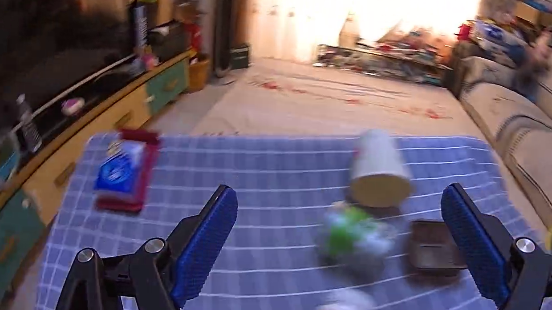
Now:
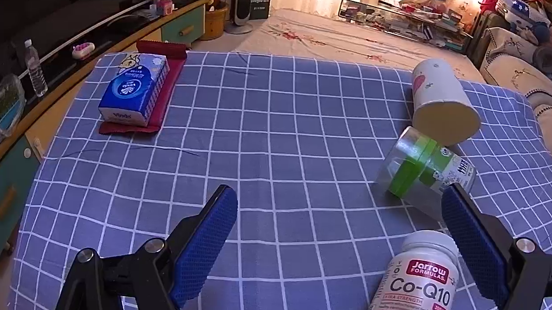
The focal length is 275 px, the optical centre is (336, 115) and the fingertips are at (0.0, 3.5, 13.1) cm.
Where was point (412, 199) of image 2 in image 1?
[344, 259]
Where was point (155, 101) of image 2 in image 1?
[138, 183]
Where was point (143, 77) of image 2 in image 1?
[127, 164]
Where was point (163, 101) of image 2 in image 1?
[145, 182]
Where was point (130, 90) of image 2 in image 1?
[118, 176]
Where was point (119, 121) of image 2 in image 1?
[111, 200]
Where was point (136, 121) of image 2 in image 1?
[125, 200]
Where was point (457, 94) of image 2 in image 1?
[388, 165]
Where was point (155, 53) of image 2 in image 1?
[136, 140]
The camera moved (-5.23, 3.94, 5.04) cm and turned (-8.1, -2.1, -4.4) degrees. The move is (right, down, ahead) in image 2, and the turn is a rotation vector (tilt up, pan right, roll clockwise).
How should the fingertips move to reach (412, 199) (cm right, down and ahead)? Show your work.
Same point in image 1: (344, 259)
Lens distortion: too large to triangulate
Depth ≈ 20.5 cm
Right of the camera ≈ 6.0 cm
Down from the camera ≈ 6.6 cm
From the fingertips = (right, down, depth) - fingertips = (6.0, 6.6, 20.5) - (0.0, 3.5, 13.1) = (6.0, 3.1, 7.4) cm
Is that point where the fingertips would close? no
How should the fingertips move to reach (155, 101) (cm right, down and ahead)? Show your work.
Same point in image 1: (138, 183)
Lens distortion: too large to triangulate
Depth ≈ 22.6 cm
Right of the camera ≈ -17.8 cm
Down from the camera ≈ -1.4 cm
From the fingertips = (right, down, depth) - fingertips = (-17.8, -1.4, 22.6) - (0.0, 3.5, 13.1) = (-17.8, -4.9, 9.5) cm
Is that point where the fingertips would close? no
